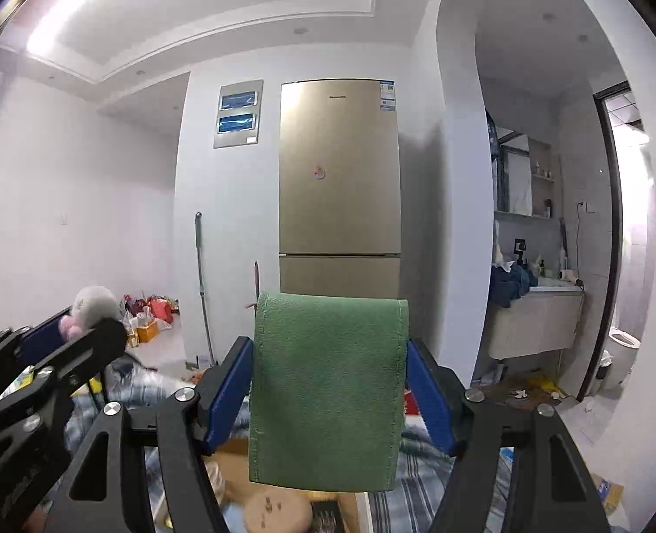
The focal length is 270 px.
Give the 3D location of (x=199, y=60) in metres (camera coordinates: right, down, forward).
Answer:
(-1.003, -1.629, 1.473)

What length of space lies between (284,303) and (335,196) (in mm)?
1031

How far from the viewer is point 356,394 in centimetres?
10.5

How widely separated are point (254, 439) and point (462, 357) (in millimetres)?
1402

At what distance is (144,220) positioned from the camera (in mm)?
2650

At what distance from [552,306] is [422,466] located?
1.392m

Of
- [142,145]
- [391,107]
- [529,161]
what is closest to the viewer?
[391,107]

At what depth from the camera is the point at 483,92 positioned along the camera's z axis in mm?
1396

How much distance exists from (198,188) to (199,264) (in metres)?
0.528

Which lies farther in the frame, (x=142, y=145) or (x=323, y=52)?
(x=142, y=145)

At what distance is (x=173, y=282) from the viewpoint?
10.240 ft

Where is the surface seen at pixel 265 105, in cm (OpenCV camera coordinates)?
(-41.6, -108.1, 153.7)

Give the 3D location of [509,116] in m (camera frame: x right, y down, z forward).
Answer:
(1.315, -1.095, 1.398)

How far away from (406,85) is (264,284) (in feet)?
5.408

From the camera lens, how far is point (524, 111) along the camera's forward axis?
1376mm

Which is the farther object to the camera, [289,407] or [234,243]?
[234,243]

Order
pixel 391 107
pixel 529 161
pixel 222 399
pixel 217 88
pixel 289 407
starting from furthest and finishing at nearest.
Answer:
1. pixel 217 88
2. pixel 529 161
3. pixel 391 107
4. pixel 289 407
5. pixel 222 399

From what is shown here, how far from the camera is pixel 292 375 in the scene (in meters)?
0.108

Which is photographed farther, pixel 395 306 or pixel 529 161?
pixel 529 161

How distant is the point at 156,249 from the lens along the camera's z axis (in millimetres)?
2879

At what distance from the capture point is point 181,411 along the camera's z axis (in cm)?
6.4

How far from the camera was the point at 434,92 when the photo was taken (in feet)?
3.821

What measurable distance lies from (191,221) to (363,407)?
6.181 feet
